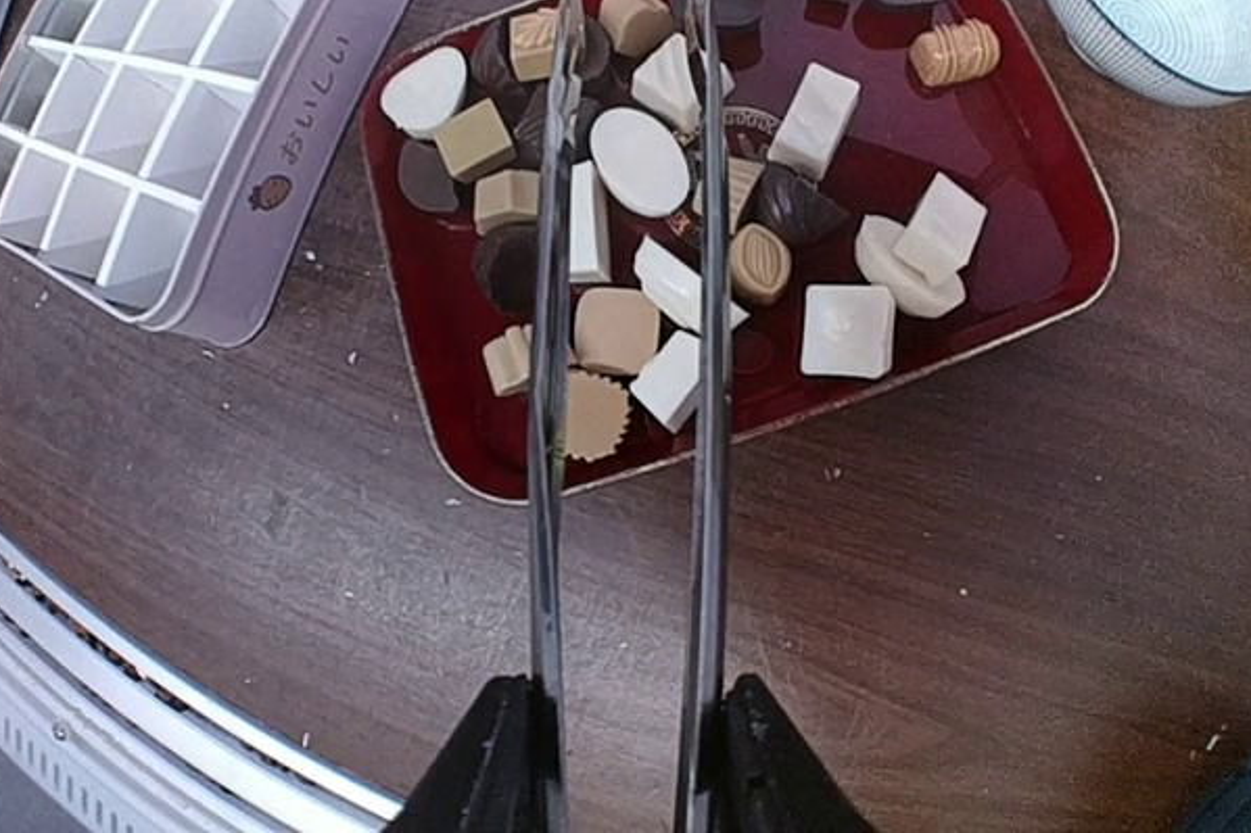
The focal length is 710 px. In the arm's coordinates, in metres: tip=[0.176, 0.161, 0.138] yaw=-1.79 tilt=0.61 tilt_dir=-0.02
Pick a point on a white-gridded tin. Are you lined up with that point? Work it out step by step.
White-gridded tin: pixel (147, 228)
Going straight down, the gripper lands at: (681, 569)
Error right in the image ≈ -0.188 m
Error up in the image ≈ 0.116 m
Image right, in the arm's axes = (cos(yaw), sin(yaw)) = (cos(-1.79), sin(-1.79)) = (-0.217, -0.976)
Image up, in the arm's axes = (-sin(yaw), cos(yaw)) = (0.976, -0.217)
Move = error right * image right + error up * image up = -0.188 * (-0.217, -0.976) + 0.116 * (0.976, -0.217) = (0.154, 0.158) m
Target = tip + move = (0.176, 0.161) + (0.154, 0.158) = (0.330, 0.319) m
Distance to move = sqrt(0.154^2 + 0.158^2) = 0.221 m
Lined up (within 0.02 m)? 0.221 >= 0.02, so no
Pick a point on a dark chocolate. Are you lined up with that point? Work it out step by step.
Dark chocolate: pixel (508, 253)
Going straight down, the gripper lands at: (681, 569)
Error right in the image ≈ -0.049 m
Error up in the image ≈ 0.099 m
Image right, in the arm's axes = (cos(yaw), sin(yaw)) = (cos(-1.79), sin(-1.79)) = (-0.217, -0.976)
Image up, in the arm's axes = (-sin(yaw), cos(yaw)) = (0.976, -0.217)
Move = error right * image right + error up * image up = -0.049 * (-0.217, -0.976) + 0.099 * (0.976, -0.217) = (0.107, 0.026) m
Target = tip + move = (0.176, 0.161) + (0.107, 0.026) = (0.283, 0.187) m
Distance to move = sqrt(0.107^2 + 0.026^2) = 0.110 m
Lined up (within 0.02 m)? 0.110 >= 0.02, so no
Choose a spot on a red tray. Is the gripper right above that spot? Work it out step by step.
Red tray: pixel (1001, 134)
Going straight down, the gripper lands at: (681, 569)
Error right in the image ≈ 0.123 m
Error up in the image ≈ 0.143 m
Image right, in the arm's axes = (cos(yaw), sin(yaw)) = (cos(-1.79), sin(-1.79)) = (-0.217, -0.976)
Image up, in the arm's axes = (-sin(yaw), cos(yaw)) = (0.976, -0.217)
Move = error right * image right + error up * image up = 0.123 * (-0.217, -0.976) + 0.143 * (0.976, -0.217) = (0.113, -0.151) m
Target = tip + move = (0.176, 0.161) + (0.113, -0.151) = (0.289, 0.010) m
Distance to move = sqrt(0.113^2 + (-0.151)^2) = 0.189 m
Lined up (within 0.02 m)? 0.189 >= 0.02, so no
